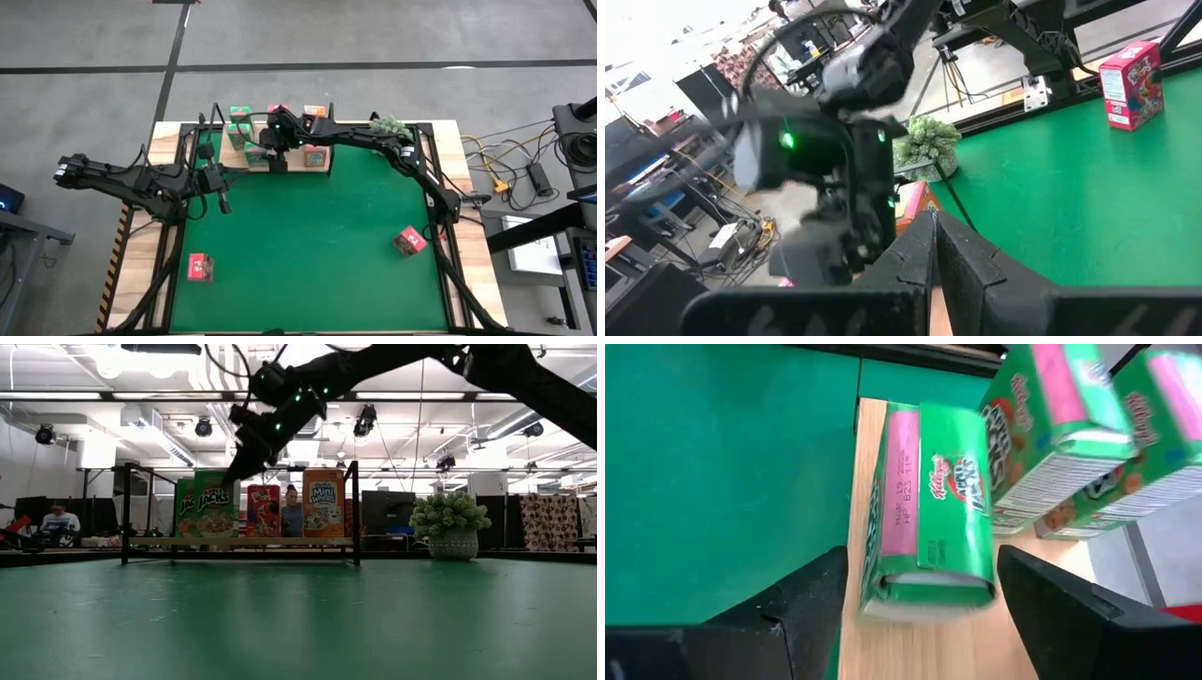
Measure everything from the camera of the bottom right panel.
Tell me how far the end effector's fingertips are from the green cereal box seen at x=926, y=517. 2.5 cm
